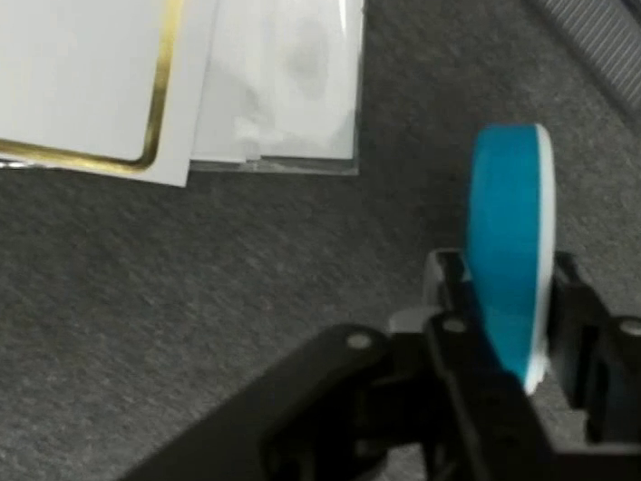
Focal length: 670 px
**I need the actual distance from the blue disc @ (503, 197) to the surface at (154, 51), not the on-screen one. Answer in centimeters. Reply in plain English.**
Roughly 10.8 centimetres in a straight line.

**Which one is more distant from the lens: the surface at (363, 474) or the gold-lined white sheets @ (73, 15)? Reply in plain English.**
The gold-lined white sheets @ (73, 15) are the farther one.

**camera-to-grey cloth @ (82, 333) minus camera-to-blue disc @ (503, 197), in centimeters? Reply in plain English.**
My estimate is 5.1 centimetres.

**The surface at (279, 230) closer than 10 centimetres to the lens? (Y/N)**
N

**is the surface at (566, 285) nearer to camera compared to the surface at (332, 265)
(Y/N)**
Y

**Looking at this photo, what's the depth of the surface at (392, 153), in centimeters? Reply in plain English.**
I'd say 22.2 centimetres.

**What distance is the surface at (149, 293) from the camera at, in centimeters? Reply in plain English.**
Depth: 21.1 centimetres.

